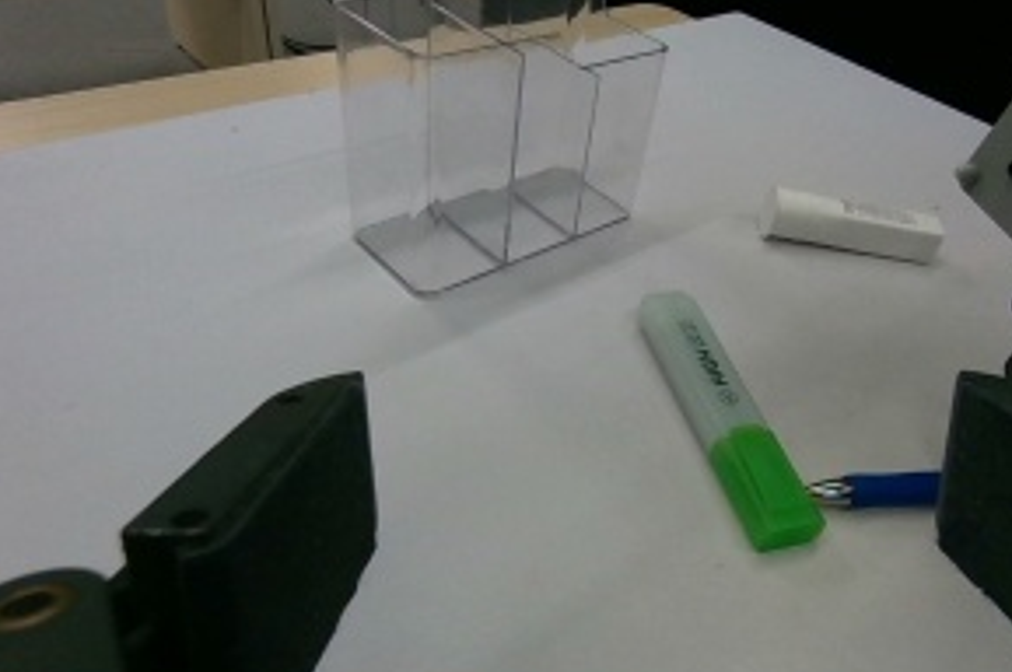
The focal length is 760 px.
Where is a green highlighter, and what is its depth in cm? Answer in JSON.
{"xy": [772, 502], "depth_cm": 24.6}
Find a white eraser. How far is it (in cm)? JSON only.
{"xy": [814, 218], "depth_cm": 37.4}
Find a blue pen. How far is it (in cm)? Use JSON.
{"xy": [901, 491], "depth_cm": 26.5}
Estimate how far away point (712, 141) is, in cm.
46.7
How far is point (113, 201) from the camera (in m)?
0.336
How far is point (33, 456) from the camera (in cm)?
23.3
